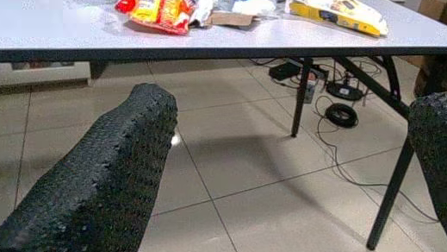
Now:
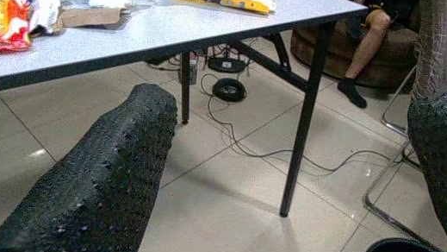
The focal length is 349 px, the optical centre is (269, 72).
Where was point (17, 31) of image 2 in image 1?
[182, 21]
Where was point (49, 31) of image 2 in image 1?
[201, 25]
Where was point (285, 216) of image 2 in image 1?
[372, 249]
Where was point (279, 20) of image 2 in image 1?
[388, 43]
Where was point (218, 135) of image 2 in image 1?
[321, 155]
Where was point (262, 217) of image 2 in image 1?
[347, 242]
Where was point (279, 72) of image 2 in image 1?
[389, 101]
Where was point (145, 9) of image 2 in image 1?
[272, 19]
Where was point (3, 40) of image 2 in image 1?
[173, 26]
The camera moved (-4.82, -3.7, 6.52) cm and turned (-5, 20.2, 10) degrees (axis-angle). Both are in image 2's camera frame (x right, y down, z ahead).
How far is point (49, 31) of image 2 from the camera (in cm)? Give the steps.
Same point in image 1: (201, 25)
Lens distortion: small
Corrected for the turn = (201, 25) rotated by (5, -20.2, -10) degrees = (44, 10)
Parallax in y = 10 − 31 = -21 px
Pixels from centre = 10 − 72 = -62 px
Depth = (focal length × move down − pixels from centre × move ahead) ÷ parallax = (349 × (-3.7) − (-62) × 6.52) ÷ (-21) = (-1291.3 − (-404.24)) ÷ (-21) = -887.06 ÷ (-21) = 42.2 cm
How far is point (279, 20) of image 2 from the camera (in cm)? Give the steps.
Same point in image 1: (388, 43)
Lens distortion: small
Corrected for the turn = (388, 43) rotated by (5, -20.2, -10) degrees = (253, 5)
Parallax in x = 253 − 279 = -26 px
Pixels from centre = 253 − 269 = -16 px
Depth = (focal length × move right − pixels from centre × move ahead) ÷ parallax = (349 × (-4.82) − (-16) × 6.52) ÷ (-26) = (-1682.18 − (-104.32)) ÷ (-26) = -1577.86 ÷ (-26) = 60.7 cm
